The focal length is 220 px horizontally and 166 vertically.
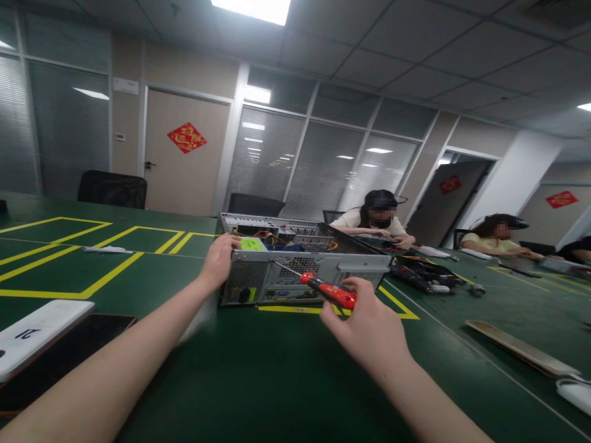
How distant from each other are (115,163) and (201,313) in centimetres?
307.6

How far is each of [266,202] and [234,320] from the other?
1.42 metres

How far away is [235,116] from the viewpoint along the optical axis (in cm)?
263.4

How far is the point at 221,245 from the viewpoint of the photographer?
0.40m

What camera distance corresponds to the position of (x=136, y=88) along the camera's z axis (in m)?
2.27

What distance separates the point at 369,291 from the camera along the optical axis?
10.53 inches

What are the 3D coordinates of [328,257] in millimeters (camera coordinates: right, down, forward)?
(72, 107, 492)

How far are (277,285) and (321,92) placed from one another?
3356 mm

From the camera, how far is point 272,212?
1.76 metres

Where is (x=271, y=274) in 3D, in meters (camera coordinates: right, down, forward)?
(-0.051, 0.149, 0.453)

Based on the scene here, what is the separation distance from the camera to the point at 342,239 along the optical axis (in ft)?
2.54

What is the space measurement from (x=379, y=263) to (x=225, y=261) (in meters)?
0.37

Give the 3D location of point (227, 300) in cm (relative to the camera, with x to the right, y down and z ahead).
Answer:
(-14.2, 22.1, 43.8)

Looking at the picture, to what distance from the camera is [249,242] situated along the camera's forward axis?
0.51 m

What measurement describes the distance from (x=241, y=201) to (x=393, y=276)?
4.222 ft

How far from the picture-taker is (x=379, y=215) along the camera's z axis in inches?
57.53

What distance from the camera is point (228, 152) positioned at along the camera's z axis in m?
2.77

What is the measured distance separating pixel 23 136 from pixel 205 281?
3372 mm
